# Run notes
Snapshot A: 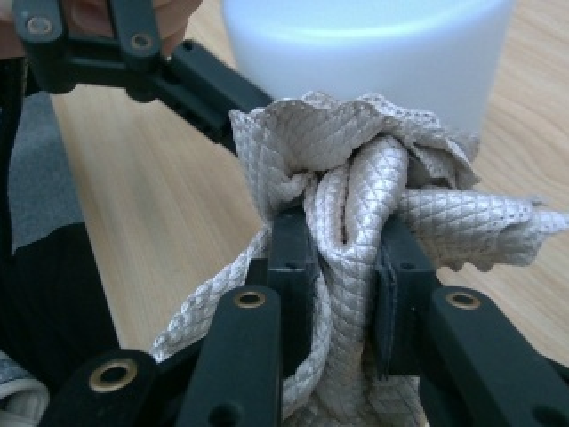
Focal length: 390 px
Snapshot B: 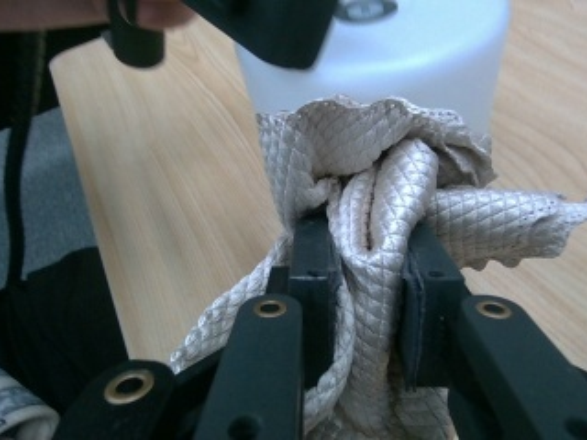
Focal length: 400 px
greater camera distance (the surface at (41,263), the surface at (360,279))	The surface at (41,263)
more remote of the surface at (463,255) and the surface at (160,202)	The surface at (160,202)
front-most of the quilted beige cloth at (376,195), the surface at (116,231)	The quilted beige cloth at (376,195)
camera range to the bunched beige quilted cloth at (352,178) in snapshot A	9.2 cm
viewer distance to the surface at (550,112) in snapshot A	22.3 cm
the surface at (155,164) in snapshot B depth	29.2 cm
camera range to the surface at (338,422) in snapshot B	8.8 cm
